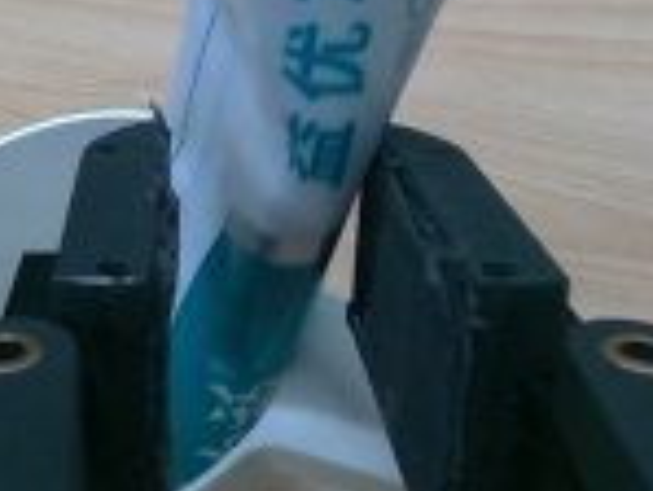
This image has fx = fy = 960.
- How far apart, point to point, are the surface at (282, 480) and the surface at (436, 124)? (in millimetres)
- Around 165 millimetres, point to point.
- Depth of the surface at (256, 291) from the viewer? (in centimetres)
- I'd estimate 9.5 centimetres.
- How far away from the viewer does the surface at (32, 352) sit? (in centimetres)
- Looks like 6.8 centimetres.
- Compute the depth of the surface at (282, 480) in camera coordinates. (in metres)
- 0.135 metres from the camera.
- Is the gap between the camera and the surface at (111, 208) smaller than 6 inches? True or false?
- true
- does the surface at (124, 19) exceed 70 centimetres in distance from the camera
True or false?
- false
